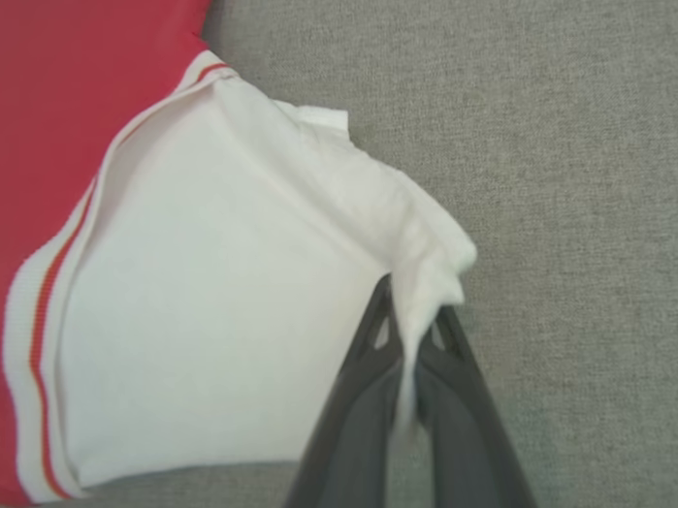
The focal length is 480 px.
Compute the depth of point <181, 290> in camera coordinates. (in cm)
16.8 cm
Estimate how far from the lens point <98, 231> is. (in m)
0.184 m
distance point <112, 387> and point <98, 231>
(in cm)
5.7 cm
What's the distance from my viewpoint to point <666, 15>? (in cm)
16.9 cm
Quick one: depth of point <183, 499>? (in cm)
16.2 cm
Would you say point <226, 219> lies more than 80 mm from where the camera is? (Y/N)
Y
